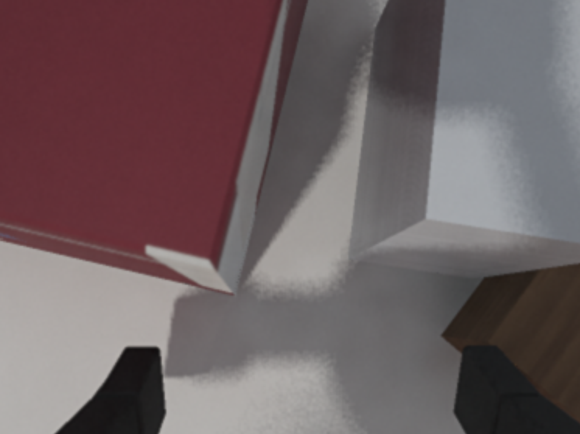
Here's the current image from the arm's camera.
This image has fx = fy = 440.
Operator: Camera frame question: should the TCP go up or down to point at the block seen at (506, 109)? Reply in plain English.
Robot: To line up on the block seen at (506, 109), the camera view shows the gripper should go up.
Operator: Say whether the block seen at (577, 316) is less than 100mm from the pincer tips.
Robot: Yes.
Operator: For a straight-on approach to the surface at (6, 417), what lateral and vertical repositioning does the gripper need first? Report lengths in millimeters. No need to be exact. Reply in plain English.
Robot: To face the surface at (6, 417) head-on, the hand should translate 89mm left and 19mm down.
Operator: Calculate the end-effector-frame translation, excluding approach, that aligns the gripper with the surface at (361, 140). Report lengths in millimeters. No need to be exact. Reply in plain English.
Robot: Before approaching the surface at (361, 140), the arm must first move 21mm right and 57mm up.
